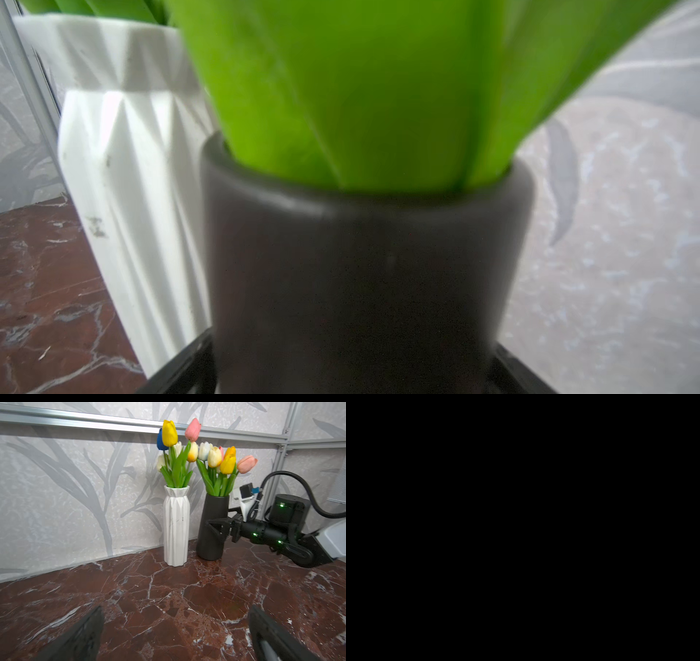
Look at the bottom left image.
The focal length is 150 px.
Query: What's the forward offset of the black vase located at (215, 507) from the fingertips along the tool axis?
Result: 35.9cm
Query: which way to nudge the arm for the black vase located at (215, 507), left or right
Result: Right
